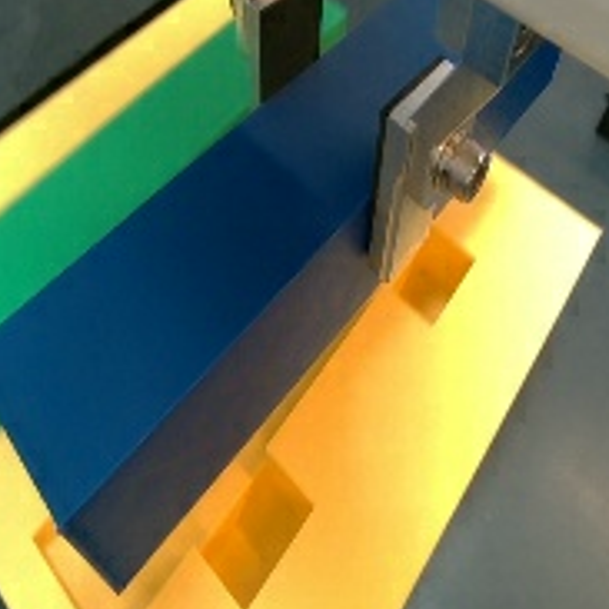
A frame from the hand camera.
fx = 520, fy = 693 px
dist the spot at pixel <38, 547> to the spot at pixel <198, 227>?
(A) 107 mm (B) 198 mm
(A)
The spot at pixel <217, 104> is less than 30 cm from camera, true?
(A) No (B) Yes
(B)
